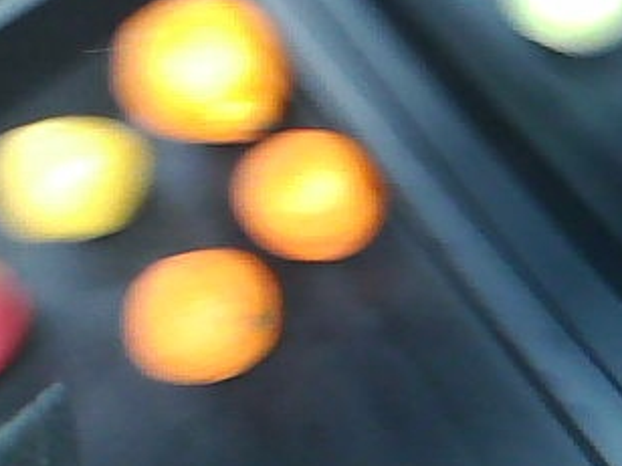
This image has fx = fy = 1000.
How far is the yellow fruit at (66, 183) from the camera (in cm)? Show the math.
True size ≈ 7.5 cm
Endpoints: (66, 118), (66, 241)
Size in the image = 241 − 118 = 123 px
Distance from the camera = focal length × true size ÷ size in the image = 1000 × 7.5 ÷ 123 = 61.0 cm
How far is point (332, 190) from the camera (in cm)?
55.1
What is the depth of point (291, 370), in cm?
57.0
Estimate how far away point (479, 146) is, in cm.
53.0
